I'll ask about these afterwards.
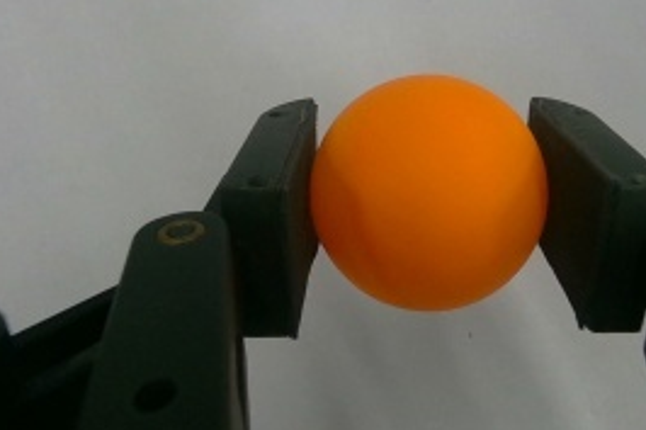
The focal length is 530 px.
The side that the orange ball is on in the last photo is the right.
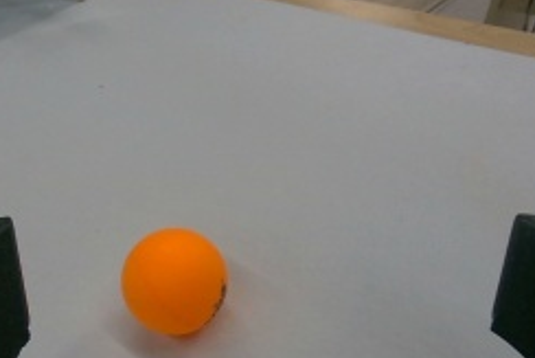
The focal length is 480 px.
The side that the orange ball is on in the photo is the left.
